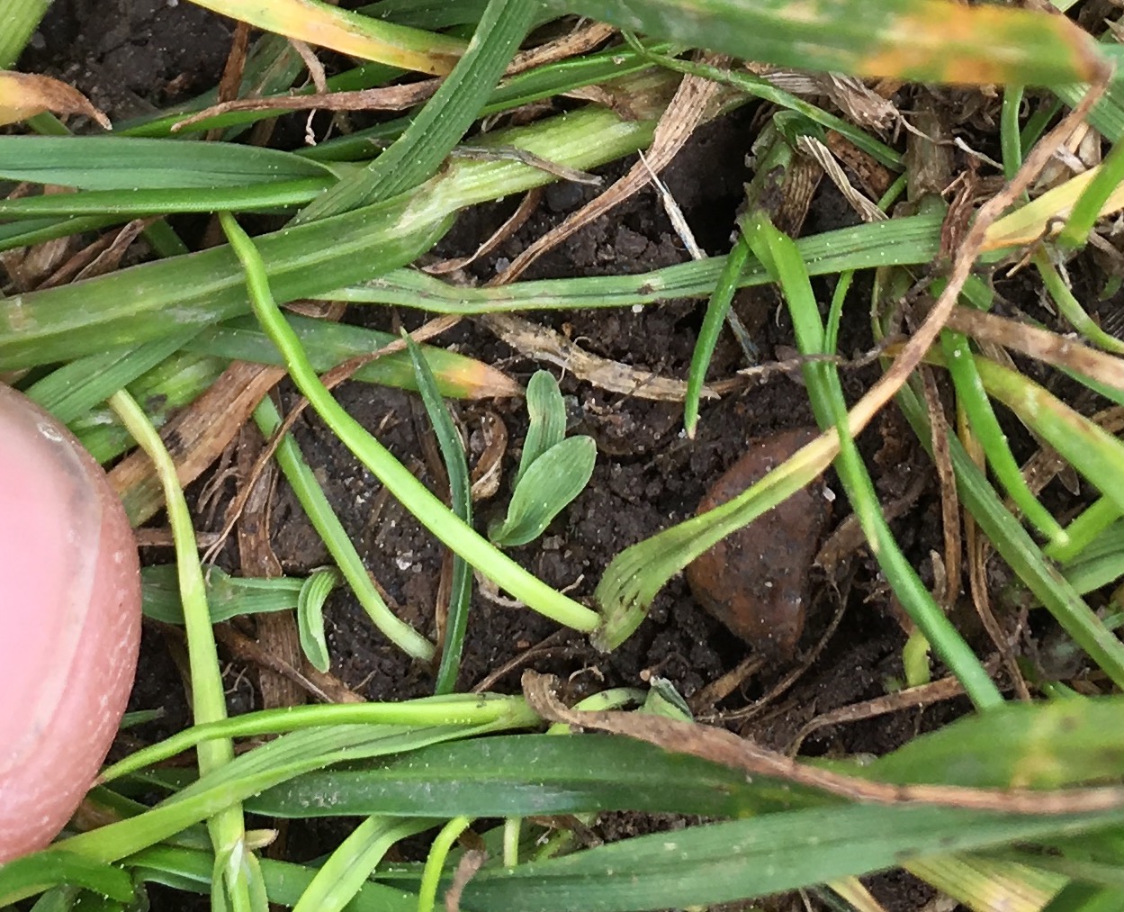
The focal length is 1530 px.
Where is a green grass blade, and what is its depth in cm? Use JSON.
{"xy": [660, 283], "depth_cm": 6.7}
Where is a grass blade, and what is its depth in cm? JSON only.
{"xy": [395, 468], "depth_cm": 6.4}
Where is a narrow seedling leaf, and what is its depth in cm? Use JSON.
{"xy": [542, 419], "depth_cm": 6.8}
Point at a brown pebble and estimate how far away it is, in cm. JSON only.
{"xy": [763, 552], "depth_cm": 6.8}
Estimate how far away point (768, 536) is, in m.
0.068
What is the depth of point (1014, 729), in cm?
5.5
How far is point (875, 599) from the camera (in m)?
0.069
